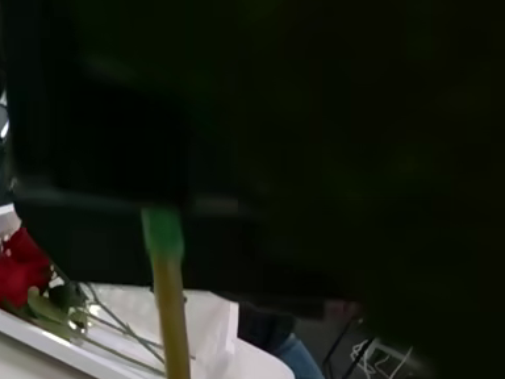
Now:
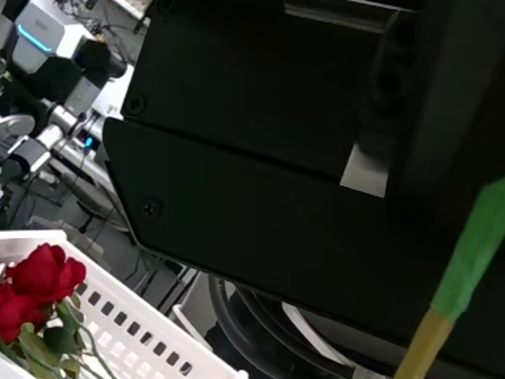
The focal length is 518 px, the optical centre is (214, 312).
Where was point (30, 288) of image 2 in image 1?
[28, 257]
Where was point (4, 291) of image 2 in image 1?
[6, 263]
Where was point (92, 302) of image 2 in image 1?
hidden
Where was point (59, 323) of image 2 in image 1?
[60, 281]
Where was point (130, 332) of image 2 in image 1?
hidden
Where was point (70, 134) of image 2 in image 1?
hidden
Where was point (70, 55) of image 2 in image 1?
hidden
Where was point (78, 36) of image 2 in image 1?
out of view
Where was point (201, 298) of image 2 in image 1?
hidden
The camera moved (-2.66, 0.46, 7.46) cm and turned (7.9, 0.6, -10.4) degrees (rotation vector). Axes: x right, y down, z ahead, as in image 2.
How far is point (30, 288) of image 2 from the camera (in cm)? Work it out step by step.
In image 1: (28, 257)
Lens distortion: small
Corrected for the turn = (28, 257) rotated by (-7.9, -0.6, 10.4) degrees = (30, 295)
Parallax in y = 295 − 288 = 7 px, too small to triangulate
Depth by eye ≈ 59.4 cm
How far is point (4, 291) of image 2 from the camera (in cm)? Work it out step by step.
In image 1: (6, 263)
Lens distortion: small
Corrected for the turn = (6, 263) rotated by (-7.9, -0.6, 10.4) degrees = (7, 297)
Parallax in y = 297 − 291 = 6 px, too small to triangulate
Depth by eye ≈ 58.0 cm
